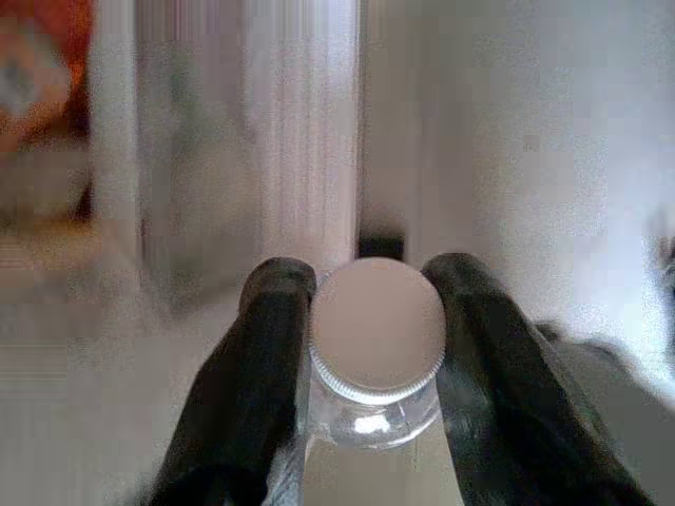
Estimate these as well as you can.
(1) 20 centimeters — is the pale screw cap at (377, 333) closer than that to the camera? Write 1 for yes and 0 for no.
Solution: 1
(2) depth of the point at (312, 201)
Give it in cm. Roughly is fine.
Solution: 51 centimeters
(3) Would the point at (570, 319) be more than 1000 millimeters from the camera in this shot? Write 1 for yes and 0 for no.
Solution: 0
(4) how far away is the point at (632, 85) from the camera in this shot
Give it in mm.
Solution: 565 millimeters
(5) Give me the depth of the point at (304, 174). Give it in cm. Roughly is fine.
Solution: 51 centimeters
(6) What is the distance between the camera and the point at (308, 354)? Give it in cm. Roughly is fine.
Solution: 8 centimeters
